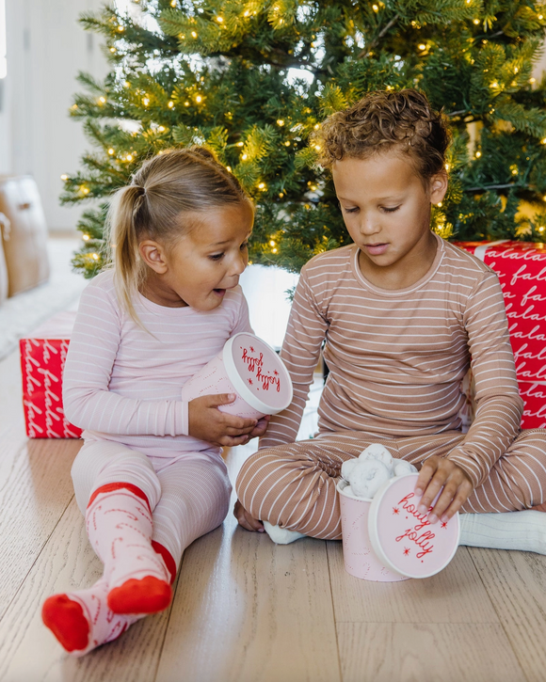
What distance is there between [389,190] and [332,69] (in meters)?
0.57

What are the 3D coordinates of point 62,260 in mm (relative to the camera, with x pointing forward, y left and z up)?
(3932, 1144, 440)

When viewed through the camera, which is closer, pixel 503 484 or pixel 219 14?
pixel 503 484

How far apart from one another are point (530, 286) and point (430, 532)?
23.7 inches

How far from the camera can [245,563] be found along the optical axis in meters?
1.01

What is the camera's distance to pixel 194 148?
1.20 metres

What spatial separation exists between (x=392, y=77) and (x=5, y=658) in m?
1.11

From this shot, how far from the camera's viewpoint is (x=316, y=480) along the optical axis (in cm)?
105

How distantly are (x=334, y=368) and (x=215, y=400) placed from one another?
0.28m

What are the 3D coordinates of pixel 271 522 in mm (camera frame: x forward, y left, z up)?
(1045, 2, -262)

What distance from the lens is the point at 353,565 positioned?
971mm

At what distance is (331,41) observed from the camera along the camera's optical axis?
1468mm

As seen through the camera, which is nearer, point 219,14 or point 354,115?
point 354,115

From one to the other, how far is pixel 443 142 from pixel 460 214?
356 mm

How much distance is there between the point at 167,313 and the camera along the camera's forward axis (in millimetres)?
1169

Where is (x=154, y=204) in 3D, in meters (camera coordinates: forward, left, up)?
(1.11, 0.18, 0.21)

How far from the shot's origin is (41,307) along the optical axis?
268cm

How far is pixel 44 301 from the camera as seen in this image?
2791mm

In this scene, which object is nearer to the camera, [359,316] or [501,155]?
[359,316]

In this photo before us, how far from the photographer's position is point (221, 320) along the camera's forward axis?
122 cm

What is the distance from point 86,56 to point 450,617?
194 inches
